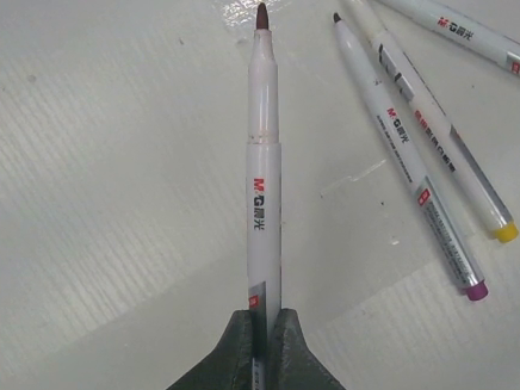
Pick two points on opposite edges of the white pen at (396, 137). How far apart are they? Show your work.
Actual span ~ 13.1 cm
Endpoints: (334, 15), (479, 298)
Apparent span = sqrt((479 - 334)**2 + (298 - 15)**2) = 318 px
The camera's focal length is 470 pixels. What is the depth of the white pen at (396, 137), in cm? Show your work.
Depth = focal length * actual span / apparent span = 470 * 13.1 / 318 = 19.4 cm
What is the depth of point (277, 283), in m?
0.136
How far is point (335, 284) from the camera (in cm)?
19.9
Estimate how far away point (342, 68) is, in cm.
19.0
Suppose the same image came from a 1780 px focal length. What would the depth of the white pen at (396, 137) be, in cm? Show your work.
Depth = focal length * actual span / apparent span = 1780 * 13.1 / 318 = 73.3 cm
